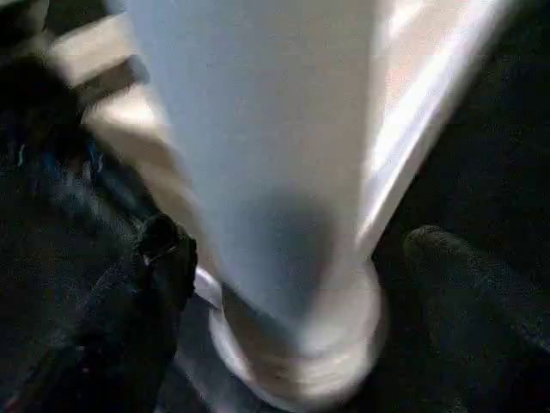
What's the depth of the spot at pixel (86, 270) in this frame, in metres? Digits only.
0.19
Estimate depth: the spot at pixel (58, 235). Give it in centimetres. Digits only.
21
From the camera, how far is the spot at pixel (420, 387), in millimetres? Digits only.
134
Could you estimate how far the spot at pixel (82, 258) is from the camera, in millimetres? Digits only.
193
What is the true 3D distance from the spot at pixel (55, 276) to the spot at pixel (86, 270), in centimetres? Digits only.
2
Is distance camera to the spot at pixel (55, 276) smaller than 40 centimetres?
Yes.
